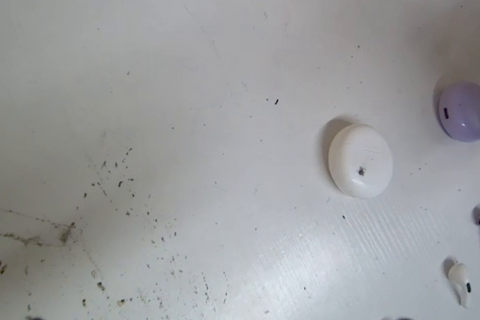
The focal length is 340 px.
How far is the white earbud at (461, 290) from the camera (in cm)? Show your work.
True size ≈ 3.2 cm
Edge pixels: (455, 264), (465, 307)
Apparent size = √((465 − 455)² + (307 − 264)²) = 44 px
Distance from the camera = focal length × true size ÷ apparent size = 340 × 3.2 ÷ 44 = 24.7 cm
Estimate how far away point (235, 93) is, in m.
0.23
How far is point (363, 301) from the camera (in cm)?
23.5
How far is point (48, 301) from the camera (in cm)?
17.0
